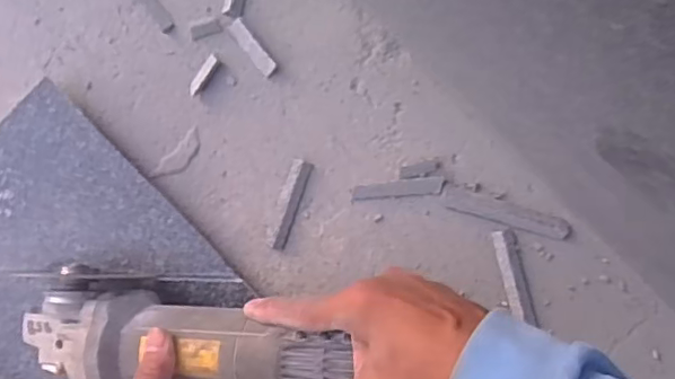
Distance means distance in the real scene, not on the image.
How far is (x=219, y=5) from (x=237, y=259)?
203 mm

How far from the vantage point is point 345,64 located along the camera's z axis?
1.642ft

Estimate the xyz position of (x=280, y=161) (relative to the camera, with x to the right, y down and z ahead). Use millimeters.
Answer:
(-45, -22, 502)

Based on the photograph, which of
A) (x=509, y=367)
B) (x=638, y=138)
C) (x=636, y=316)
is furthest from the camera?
(x=636, y=316)

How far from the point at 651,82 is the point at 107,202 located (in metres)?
0.393

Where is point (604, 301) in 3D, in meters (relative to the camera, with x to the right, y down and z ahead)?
(0.201, 0.085, 0.480)

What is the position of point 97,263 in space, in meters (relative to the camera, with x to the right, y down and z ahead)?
(-0.184, 0.057, 0.490)

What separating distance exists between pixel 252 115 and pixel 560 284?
271mm

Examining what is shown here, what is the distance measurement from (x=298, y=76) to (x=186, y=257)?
165mm

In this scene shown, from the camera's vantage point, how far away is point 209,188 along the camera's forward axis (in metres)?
0.507

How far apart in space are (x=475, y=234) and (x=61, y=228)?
0.319 metres

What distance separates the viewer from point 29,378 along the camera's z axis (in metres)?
0.492

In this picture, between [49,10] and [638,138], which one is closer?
[638,138]

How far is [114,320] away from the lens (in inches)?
16.11

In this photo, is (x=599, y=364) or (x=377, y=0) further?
(x=377, y=0)

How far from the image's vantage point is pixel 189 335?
397mm

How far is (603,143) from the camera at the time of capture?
12.39 inches

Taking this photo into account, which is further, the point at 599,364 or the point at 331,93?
the point at 331,93

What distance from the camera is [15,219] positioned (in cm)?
49.5

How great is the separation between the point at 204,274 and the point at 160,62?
0.174m

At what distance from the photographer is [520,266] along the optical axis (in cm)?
48.4

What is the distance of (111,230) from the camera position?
48.9 centimetres

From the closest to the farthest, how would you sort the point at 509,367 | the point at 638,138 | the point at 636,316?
the point at 638,138, the point at 509,367, the point at 636,316
